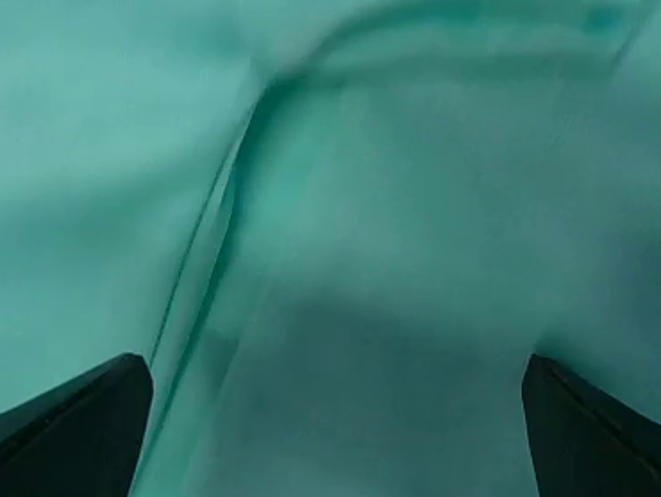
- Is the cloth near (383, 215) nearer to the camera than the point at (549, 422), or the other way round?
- The point at (549, 422)
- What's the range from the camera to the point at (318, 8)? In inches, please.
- 5.6 inches
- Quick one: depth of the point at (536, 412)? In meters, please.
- 0.138 meters
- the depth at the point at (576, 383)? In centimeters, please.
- 12.3 centimeters
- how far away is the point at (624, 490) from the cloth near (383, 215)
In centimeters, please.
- 7.8 centimeters
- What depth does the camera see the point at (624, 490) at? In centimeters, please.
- 9.1 centimeters
